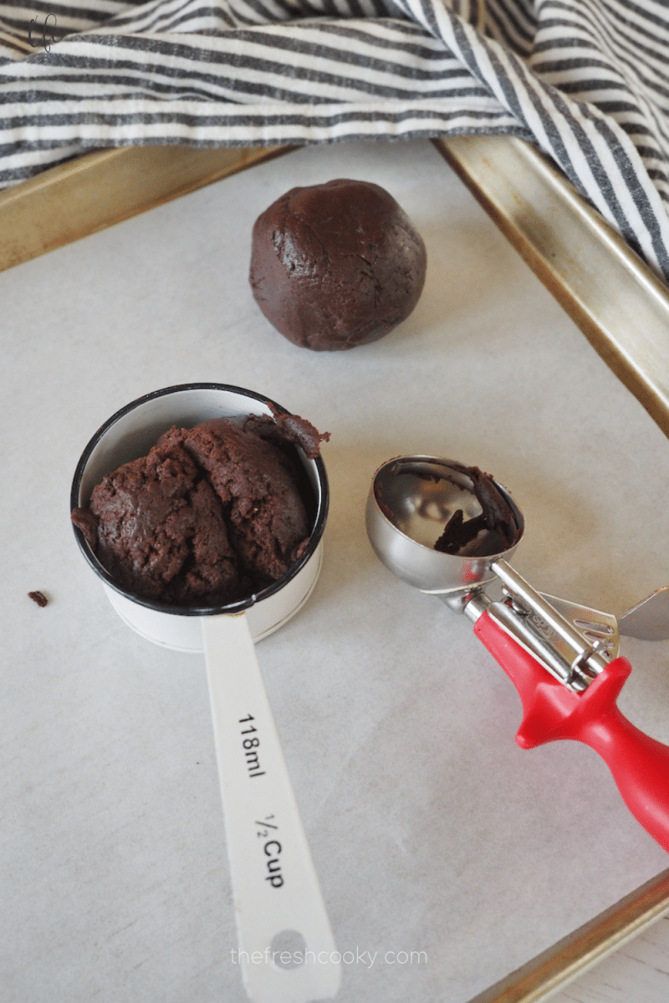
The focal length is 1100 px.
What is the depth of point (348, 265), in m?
0.392
